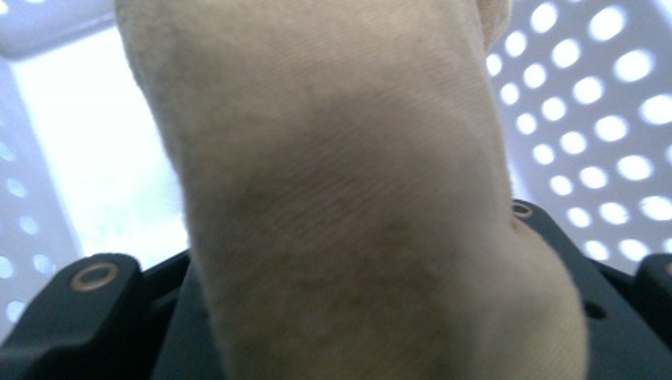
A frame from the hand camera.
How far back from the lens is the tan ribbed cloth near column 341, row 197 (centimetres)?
Around 5.1 centimetres.
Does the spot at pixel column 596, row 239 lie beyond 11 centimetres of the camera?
yes
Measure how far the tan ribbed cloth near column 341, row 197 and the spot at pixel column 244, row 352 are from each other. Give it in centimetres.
It's about 2.8 centimetres.
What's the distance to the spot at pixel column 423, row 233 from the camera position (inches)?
I'd say 2.1 inches.
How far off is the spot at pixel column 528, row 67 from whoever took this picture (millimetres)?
I'd estimate 136 millimetres.
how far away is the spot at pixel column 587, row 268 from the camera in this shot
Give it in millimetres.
Around 66 millimetres.
